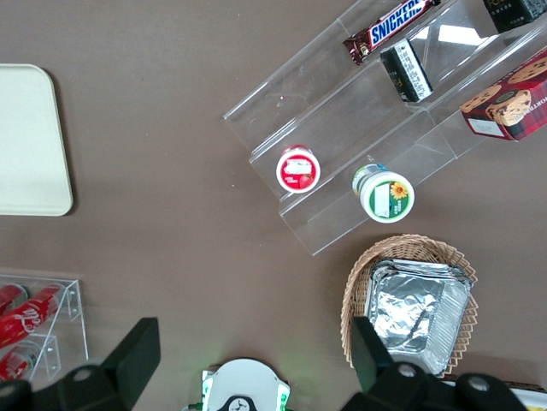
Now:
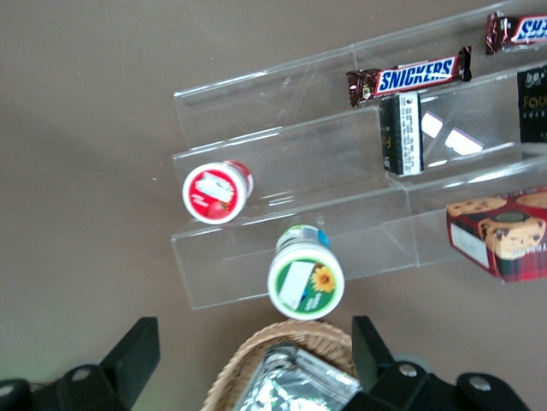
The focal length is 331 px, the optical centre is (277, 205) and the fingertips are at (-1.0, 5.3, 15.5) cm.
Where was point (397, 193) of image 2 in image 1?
[420, 114]
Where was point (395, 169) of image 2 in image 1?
[412, 98]
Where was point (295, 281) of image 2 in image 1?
[381, 199]
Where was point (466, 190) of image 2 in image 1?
[470, 89]
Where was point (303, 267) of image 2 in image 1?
[383, 188]
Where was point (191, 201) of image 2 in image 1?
[285, 183]
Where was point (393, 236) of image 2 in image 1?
[429, 146]
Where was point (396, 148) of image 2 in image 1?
[406, 84]
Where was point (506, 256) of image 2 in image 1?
[511, 123]
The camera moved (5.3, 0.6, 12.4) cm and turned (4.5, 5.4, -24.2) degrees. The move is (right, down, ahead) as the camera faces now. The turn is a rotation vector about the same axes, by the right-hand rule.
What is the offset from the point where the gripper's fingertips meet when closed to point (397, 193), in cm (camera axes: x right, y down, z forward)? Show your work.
Match in image 1: (420, 114)
Lens distortion: small
Without the rotation = (420, 114) rotated by (-4.5, -5.4, 24.2) degrees = (402, 200)
Shift in y = 200 − 193 = 7 px, too small to triangulate
Depth by eye ≈ 30.6 cm
Right of the camera = (x − centre x) × depth / focal length = (397 − 277) × 30.6 / 331 = 11.1 cm
Down from the camera = (y − centre y) × depth / focal length = (193 − 205) × 30.6 / 331 = -1.1 cm
From the fingertips = (right, down, depth) − fingertips = (11.1, -1.1, 30.6) − (-1.0, 5.3, 15.5) = (12.1, -6.4, 15.1) cm
Would closing now pinch that exact spot? no
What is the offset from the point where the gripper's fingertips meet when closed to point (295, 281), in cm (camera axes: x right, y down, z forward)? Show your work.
Match in image 1: (381, 199)
Lens distortion: small
Without the rotation = (381, 199) rotated by (-4.5, -5.4, 24.2) degrees = (337, 260)
Shift in x = 337 − 295 = 42 px
Pixels from centre = 337 − 277 = 60 px
Depth = (focal length × move right − pixels from centre × move ahead) / shift = (331 × 5.3 − 60 × 12.4) / 42 = (1754.3 − 744) / 42 = 1010.3 / 42 = 24.1 cm
Right of the camera = (x − centre x) × depth / focal length = (295 − 277) × 24.1 / 331 = 1.3 cm
Down from the camera = (y − centre y) × depth / focal length = (281 − 205) × 24.1 / 331 = 5.5 cm
From the fingertips = (right, down, depth) − fingertips = (1.3, 5.5, 24.1) − (-1.0, 5.3, 15.5) = (2.3, 0.2, 8.6) cm
Would closing now pinch that exact spot? no
